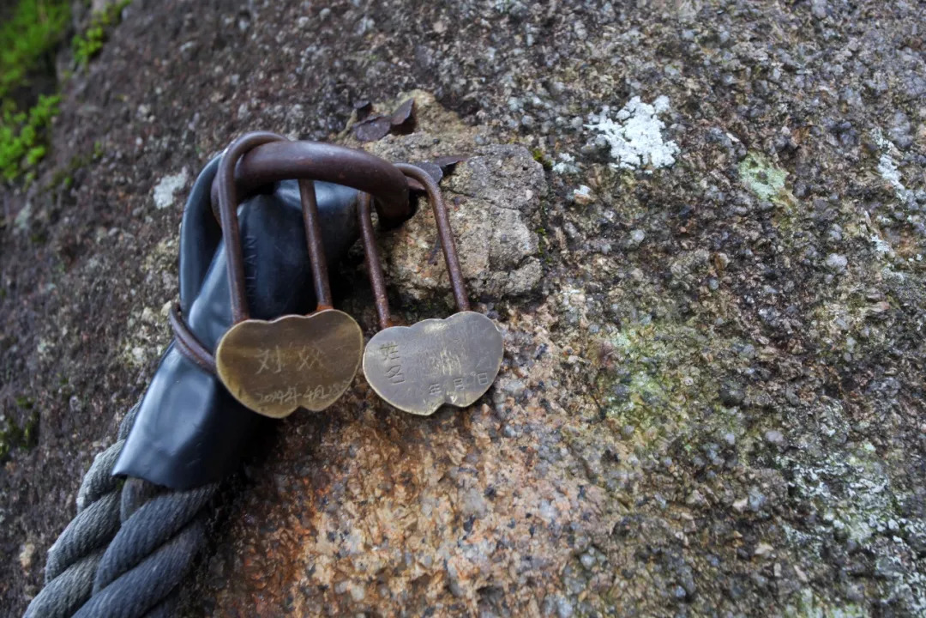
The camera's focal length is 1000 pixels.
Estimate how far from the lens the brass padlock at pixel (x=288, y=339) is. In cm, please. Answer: The brass padlock at pixel (x=288, y=339) sits about 34.8 centimeters away.
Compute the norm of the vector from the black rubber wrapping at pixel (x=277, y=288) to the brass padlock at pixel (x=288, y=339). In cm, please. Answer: Around 2.9 centimeters, point to point.
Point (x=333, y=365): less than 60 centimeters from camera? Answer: Yes
